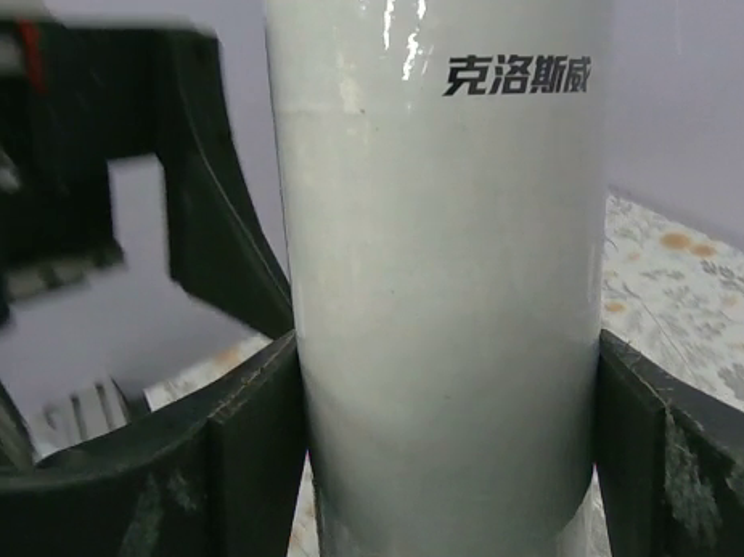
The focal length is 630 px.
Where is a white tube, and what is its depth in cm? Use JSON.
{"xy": [441, 20], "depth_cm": 8.7}
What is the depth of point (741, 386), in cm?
63.3
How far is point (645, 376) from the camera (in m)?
0.111
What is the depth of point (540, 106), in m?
0.094
